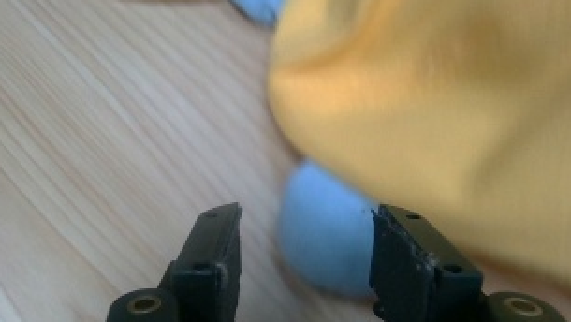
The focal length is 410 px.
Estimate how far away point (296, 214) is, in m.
0.14
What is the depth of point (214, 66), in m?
0.17
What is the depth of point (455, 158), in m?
0.14
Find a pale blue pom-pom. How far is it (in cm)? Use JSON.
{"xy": [324, 234], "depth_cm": 12.0}
